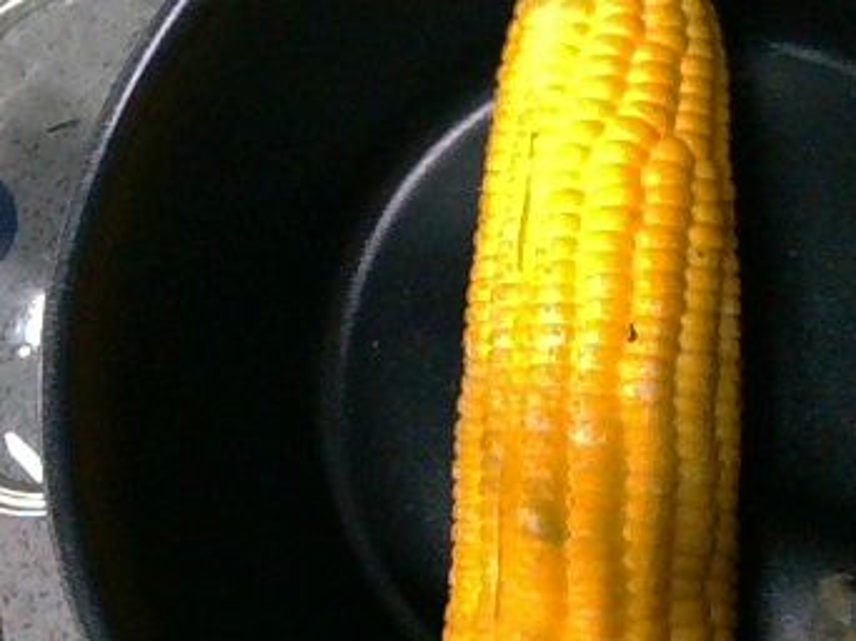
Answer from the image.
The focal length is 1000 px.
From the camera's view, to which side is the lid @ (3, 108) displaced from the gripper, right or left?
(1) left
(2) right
1
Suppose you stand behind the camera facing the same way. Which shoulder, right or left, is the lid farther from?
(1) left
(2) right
2
